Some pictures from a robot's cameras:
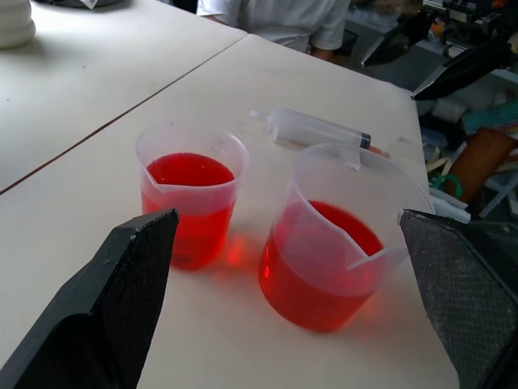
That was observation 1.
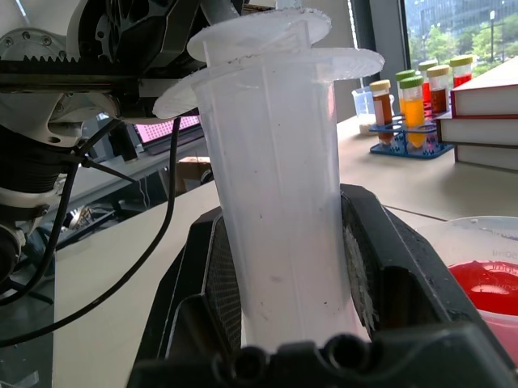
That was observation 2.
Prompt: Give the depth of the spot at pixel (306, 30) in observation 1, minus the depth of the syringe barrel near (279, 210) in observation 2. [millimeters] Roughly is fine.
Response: 940

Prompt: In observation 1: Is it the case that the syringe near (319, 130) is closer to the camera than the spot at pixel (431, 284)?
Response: No.

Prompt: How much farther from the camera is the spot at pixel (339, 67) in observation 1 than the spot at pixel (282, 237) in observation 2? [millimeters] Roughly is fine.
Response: 590

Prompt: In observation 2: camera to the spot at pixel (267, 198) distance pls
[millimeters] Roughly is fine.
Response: 75

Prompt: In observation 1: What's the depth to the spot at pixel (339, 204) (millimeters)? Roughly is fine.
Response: 253

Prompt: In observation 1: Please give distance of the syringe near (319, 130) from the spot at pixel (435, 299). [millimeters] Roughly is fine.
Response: 346

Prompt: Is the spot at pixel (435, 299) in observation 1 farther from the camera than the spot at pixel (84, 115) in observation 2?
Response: No.

